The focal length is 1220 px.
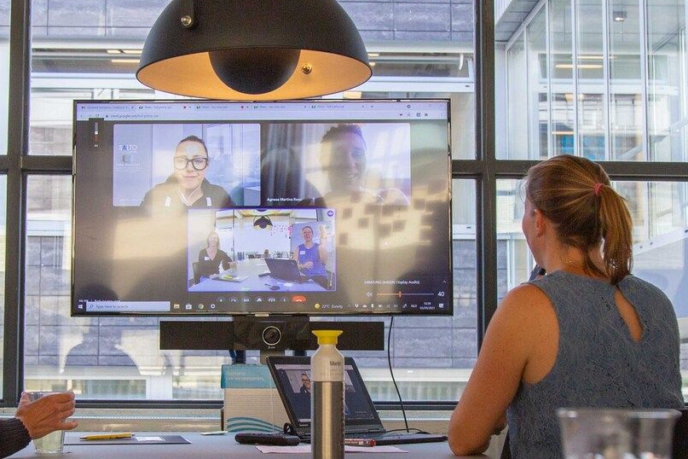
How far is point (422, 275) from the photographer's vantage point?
13.8 feet

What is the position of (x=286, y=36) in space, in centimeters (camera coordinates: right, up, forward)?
(-13, 43, 269)

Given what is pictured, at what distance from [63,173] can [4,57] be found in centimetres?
51

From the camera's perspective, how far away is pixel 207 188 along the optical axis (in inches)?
164

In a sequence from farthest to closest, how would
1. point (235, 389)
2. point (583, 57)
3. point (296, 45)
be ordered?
1. point (583, 57)
2. point (235, 389)
3. point (296, 45)

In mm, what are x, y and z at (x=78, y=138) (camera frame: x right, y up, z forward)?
(-917, 314, 4142)

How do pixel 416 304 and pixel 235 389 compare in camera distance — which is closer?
pixel 235 389

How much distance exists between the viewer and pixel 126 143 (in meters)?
4.16

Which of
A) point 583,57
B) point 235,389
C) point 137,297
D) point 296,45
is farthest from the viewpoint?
point 583,57

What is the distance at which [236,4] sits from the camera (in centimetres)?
272

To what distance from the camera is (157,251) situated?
4122 mm

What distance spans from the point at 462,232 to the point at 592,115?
684 millimetres

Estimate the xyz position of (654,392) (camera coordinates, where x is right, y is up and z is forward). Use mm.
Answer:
(600, -315, 2439)

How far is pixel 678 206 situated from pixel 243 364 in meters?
2.01

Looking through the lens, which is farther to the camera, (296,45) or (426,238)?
(426,238)

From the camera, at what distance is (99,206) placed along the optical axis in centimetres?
412

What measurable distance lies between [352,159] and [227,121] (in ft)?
1.49

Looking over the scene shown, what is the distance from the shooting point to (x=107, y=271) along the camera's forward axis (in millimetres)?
4100

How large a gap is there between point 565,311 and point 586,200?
0.28m

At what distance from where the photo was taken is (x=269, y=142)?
13.8ft

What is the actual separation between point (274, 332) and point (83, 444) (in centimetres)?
125

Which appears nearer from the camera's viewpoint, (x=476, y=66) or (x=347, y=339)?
(x=347, y=339)

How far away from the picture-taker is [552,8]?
4.84 metres
